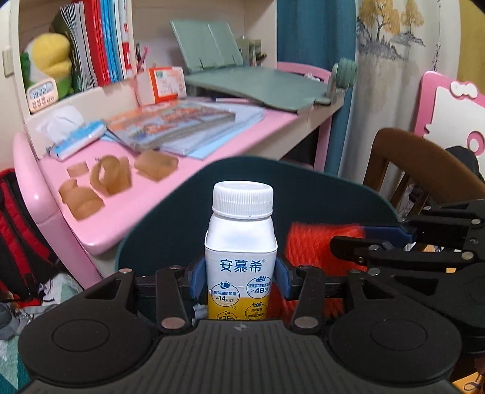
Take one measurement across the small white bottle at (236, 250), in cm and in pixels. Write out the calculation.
Real span ≈ 3.9 cm
Opposite edges: (205, 250), (276, 250)
Span in the image = 276 - 205 = 71 px
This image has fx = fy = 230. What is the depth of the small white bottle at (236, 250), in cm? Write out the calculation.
Distance from the camera = focal length · real span / span in the image = 230 · 3.9 / 71 = 12.6 cm
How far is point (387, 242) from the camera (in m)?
0.120
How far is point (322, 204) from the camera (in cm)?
26.4
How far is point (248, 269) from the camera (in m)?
0.120
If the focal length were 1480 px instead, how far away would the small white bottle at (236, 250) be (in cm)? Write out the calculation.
Distance from the camera = focal length · real span / span in the image = 1480 · 3.9 / 71 = 81.3 cm
